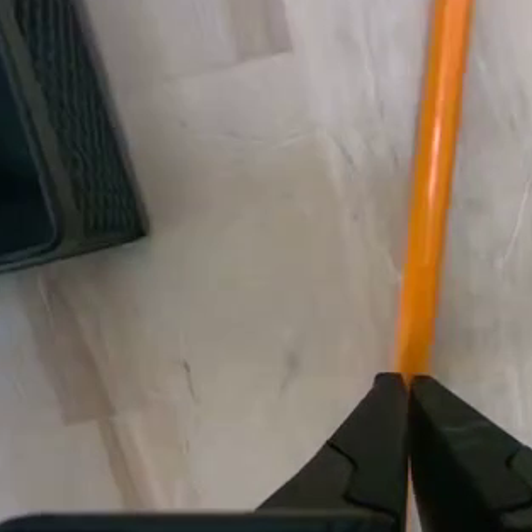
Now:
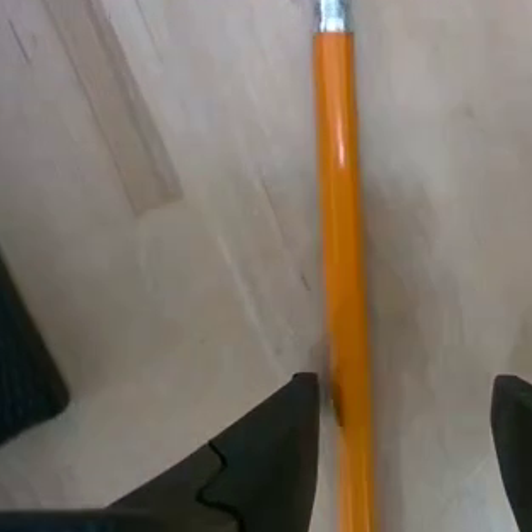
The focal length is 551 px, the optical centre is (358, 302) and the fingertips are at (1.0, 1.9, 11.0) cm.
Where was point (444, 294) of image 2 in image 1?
[523, 191]
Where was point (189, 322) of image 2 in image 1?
[275, 175]
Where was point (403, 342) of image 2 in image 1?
[478, 228]
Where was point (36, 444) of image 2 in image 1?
[107, 267]
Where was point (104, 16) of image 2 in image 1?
out of view
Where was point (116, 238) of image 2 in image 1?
[217, 80]
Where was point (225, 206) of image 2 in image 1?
[329, 65]
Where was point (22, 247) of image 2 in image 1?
[130, 73]
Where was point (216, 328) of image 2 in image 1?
[300, 186]
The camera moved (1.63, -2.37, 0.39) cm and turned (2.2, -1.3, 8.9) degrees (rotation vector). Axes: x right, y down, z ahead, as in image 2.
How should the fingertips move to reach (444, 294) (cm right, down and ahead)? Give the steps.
Match in image 1: (523, 191)
Lens distortion: small
With the camera's turn undone = (523, 191) rotated by (-2.2, 1.3, -8.9) degrees = (518, 187)
Shift in y = 187 - 294 = -107 px
Pixels from centre = 187 - 302 = -115 px
Depth = (focal length · move down - pixels from centre · move ahead) / shift = (551 · (-2.37) - (-115) · 0.39) / (-107) = (-1305.87 - (-44.85)) / (-107) = -1261.02 / (-107) = 11.8 cm
Right of the camera = (x - centre x) · depth / focal length = (444 - 358) · 11.8 / 551 = 1.8 cm
Down from the camera = (y - centre y) · depth / focal length = (294 - 302) · 11.8 / 551 = -0.2 cm
From the fingertips = (right, down, depth) - fingertips = (1.8, -0.2, 11.8) - (1.0, 1.9, 11.0) = (0.8, -2.1, 0.8) cm
Would the fingertips close on that exact spot? no
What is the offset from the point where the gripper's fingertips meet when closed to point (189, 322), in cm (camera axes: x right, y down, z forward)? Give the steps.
Match in image 1: (275, 175)
Lens distortion: small
With the camera's turn undone = (275, 175) rotated by (-2.2, 1.3, -8.9) degrees = (271, 211)
Shift in y = 211 - 322 = -111 px
Pixels from centre = 211 - 302 = -91 px
Depth = (focal length · move down - pixels from centre · move ahead) / shift = (551 · (-2.37) - (-91) · 0.39) / (-111) = (-1305.87 - (-35.49)) / (-111) = -1270.38 / (-111) = 11.4 cm
Right of the camera = (x - centre x) · depth / focal length = (189 - 358) · 11.4 / 551 = -3.5 cm
Down from the camera = (y - centre y) · depth / focal length = (322 - 302) · 11.4 / 551 = 0.4 cm
From the fingertips = (right, down, depth) - fingertips = (-3.5, 0.4, 11.4) - (1.0, 1.9, 11.0) = (-4.5, -1.5, 0.4) cm
Would the fingertips close on that exact spot? maybe
